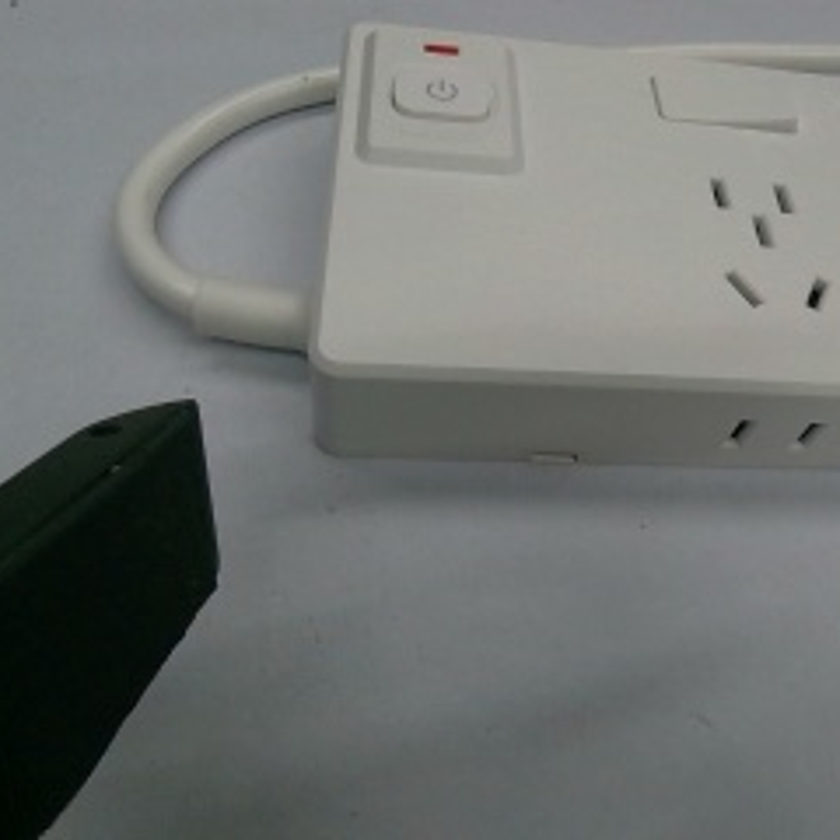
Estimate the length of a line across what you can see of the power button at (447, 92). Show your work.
True size ≈ 1.8 cm
Edges: (393, 92), (491, 92)
Size in pixels = 491 - 393 = 98 px
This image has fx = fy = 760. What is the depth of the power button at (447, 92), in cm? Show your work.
Depth = focal length × true size / size in pixels = 760 × 1.8 / 98 = 14.0 cm
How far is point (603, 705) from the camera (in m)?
0.115
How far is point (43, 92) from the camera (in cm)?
16.2
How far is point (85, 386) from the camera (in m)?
0.128
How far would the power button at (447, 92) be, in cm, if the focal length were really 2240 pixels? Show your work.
Depth = focal length × true size / size in pixels = 2240 × 1.8 / 98 = 41.1 cm
